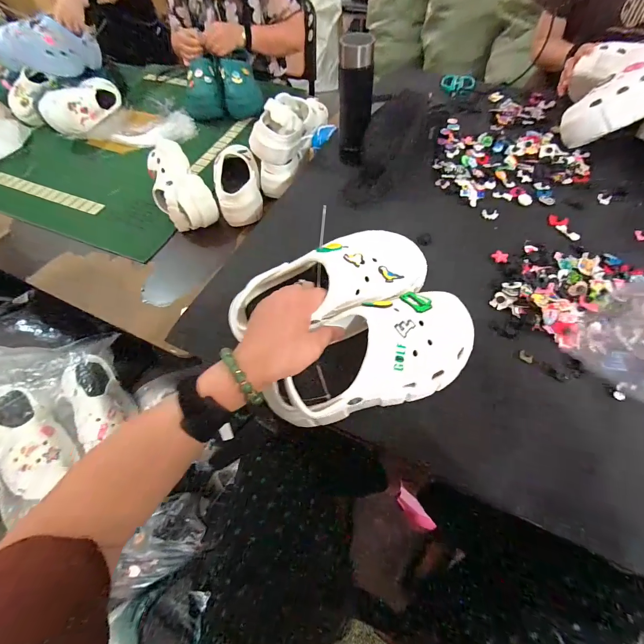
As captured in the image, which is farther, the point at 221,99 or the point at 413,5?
the point at 413,5

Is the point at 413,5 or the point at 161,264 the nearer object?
the point at 161,264

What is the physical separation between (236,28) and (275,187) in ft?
2.106

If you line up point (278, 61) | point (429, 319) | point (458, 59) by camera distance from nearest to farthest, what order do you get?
point (429, 319), point (278, 61), point (458, 59)

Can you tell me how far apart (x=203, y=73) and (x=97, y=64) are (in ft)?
1.204

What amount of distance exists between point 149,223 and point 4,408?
0.679 meters

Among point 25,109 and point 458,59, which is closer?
point 25,109

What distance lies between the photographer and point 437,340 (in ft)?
1.157

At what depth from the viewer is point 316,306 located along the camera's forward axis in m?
0.342

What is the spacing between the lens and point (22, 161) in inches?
37.36

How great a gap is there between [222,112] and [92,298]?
28.30 inches

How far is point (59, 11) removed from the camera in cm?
95.0

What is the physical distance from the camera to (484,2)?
1548 mm

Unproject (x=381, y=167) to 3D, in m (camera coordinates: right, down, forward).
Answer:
(0.122, -0.319, 0.666)

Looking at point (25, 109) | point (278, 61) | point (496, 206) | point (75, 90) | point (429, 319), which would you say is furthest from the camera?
point (278, 61)

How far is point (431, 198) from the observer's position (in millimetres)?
632

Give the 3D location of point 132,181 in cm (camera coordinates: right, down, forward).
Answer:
(-60.5, -44.9, 103.1)

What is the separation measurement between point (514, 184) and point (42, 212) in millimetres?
1250

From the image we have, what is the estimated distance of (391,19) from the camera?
1864mm

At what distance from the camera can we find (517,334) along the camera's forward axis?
1.523 feet

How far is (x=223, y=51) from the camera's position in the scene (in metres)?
1.015

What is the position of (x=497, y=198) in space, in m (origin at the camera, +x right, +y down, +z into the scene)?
(0.334, -0.236, 0.614)

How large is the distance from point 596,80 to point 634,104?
0.415ft
